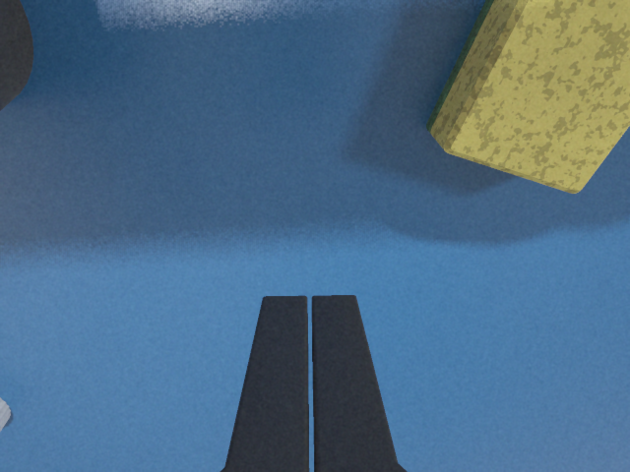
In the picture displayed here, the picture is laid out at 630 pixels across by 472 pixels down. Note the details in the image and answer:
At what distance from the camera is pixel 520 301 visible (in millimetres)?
223

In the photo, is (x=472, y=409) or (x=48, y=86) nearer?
(x=48, y=86)

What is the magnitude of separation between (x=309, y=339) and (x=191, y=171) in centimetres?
11.7

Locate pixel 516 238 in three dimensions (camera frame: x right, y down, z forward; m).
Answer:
(0.100, 0.001, 0.201)

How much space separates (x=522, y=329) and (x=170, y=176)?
209 mm

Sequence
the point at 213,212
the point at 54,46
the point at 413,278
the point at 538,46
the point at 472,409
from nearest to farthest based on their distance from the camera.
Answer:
the point at 538,46 < the point at 54,46 < the point at 213,212 < the point at 413,278 < the point at 472,409

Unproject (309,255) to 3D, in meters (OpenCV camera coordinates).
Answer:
(-0.003, 0.010, 0.202)

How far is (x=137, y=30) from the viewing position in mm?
146

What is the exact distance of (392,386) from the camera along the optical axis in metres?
0.260

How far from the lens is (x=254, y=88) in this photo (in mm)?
158

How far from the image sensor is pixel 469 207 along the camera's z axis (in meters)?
0.190

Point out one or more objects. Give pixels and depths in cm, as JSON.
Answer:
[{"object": "sponge", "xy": [539, 89], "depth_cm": 13.5}]

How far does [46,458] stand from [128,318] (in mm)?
163

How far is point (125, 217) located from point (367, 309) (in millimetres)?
131

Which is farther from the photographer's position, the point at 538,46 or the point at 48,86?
the point at 48,86

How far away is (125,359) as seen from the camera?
23.8cm

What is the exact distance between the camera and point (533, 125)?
0.465 ft

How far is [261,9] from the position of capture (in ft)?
0.472
